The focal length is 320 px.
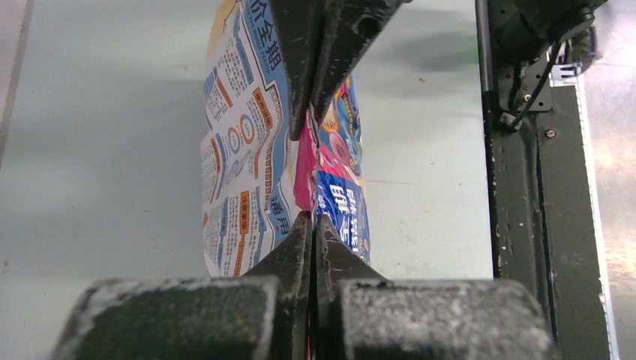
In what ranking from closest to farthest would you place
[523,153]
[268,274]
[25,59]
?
[268,274], [523,153], [25,59]

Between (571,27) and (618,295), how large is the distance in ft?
1.052

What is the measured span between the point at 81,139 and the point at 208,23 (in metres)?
0.259

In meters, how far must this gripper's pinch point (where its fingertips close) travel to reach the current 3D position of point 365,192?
0.292

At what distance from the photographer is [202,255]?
433 mm

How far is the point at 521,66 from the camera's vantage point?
43.6 centimetres

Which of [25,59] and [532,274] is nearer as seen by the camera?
[532,274]

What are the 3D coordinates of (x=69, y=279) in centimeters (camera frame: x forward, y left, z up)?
(44.0, 34.6, -13.6)

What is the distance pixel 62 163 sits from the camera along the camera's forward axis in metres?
0.472

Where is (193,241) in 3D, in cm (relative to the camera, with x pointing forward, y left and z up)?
(43.7, 17.2, -8.2)

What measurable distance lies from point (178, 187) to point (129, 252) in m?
0.109

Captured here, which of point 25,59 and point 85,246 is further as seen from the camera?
point 25,59

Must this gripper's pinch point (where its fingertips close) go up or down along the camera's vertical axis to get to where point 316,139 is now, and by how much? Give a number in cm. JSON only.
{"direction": "up", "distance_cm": 3.8}

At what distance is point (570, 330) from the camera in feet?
1.261

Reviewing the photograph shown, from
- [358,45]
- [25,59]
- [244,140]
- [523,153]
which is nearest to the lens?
[358,45]

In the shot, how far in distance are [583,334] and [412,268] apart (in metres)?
0.212

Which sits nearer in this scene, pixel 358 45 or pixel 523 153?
pixel 358 45

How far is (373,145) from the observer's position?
44.6 centimetres

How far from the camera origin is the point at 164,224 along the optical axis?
44.4 centimetres

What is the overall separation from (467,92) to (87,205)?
564 millimetres

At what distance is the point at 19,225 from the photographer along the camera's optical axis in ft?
1.508

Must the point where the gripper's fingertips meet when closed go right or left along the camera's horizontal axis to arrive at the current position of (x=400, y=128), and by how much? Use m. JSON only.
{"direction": "right", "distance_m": 0.113}

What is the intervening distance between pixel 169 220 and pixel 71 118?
229mm

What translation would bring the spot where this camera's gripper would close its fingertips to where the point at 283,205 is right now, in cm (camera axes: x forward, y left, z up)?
(3.2, 1.8, 0.4)

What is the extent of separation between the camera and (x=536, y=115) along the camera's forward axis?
0.433 meters

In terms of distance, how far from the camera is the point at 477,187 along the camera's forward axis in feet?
1.399

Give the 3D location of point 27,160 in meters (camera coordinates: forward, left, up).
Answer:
(0.477, 0.438, 0.031)
